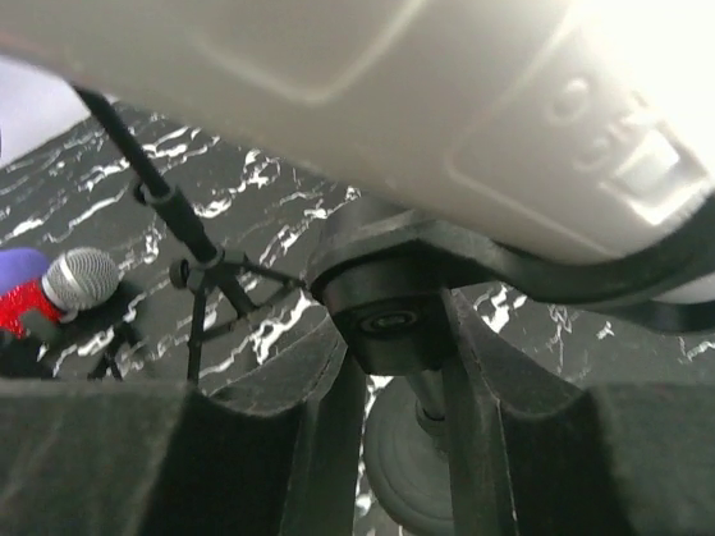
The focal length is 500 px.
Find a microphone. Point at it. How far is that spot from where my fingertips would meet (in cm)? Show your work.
Where the fingertips would meet: pixel (404, 300), depth ~ 14.9 cm
Microphone: pixel (81, 280), depth ~ 40.2 cm
Forward = object depth - fingertip depth = 40.2 - 14.9 = 25.3 cm
Right of the fingertips ~ -26.5 cm
Down from the fingertips ~ 1.8 cm
Total distance = sqrt(forward**2 + right**2 + down**2) = sqrt(25.3**2 + (-26.5)**2 + 1.8**2) = 36.7 cm
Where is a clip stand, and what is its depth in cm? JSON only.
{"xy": [214, 268], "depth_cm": 33.2}
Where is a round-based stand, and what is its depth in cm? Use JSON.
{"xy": [407, 468], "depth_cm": 33.4}
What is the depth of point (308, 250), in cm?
45.5
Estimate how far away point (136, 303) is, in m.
0.435
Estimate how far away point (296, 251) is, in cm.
45.5
